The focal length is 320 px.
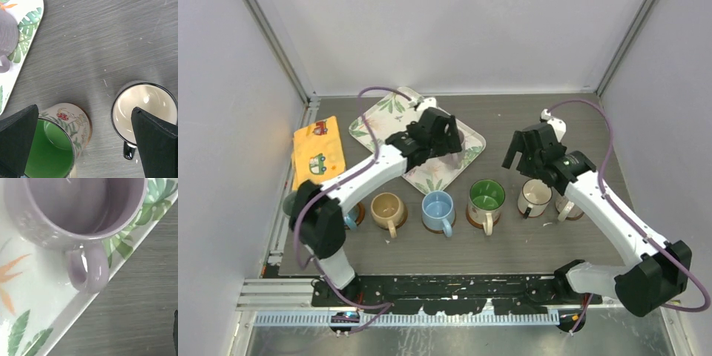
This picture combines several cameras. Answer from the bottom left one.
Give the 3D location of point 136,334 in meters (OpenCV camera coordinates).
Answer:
(0.050, 0.071, 0.331)

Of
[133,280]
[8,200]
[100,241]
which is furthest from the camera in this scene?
[133,280]

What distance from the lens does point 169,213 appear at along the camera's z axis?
1.115ft

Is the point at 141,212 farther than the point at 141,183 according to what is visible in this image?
Yes

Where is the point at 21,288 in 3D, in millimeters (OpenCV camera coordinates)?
(-63, 20, 291)

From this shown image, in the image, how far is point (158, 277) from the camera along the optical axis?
1.106 feet

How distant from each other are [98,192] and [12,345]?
0.544 feet

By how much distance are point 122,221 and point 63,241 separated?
4.6 centimetres

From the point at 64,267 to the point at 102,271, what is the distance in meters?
0.08

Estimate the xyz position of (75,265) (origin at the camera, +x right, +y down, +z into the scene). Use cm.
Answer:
(-1.1, -0.1, 26.0)

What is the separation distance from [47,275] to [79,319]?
0.06 metres

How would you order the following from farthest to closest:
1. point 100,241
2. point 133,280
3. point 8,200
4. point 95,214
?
1. point 133,280
2. point 95,214
3. point 8,200
4. point 100,241

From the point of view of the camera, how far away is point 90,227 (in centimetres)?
30.7

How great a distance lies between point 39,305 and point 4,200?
0.10 m

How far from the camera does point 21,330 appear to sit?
0.958 feet

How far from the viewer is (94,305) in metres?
0.32

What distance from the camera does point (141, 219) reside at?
324mm

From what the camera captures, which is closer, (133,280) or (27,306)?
(27,306)

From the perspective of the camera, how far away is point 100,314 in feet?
1.05

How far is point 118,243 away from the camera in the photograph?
319 millimetres

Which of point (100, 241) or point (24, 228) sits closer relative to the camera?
point (100, 241)

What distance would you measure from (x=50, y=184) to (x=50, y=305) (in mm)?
113

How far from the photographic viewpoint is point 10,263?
0.944 feet
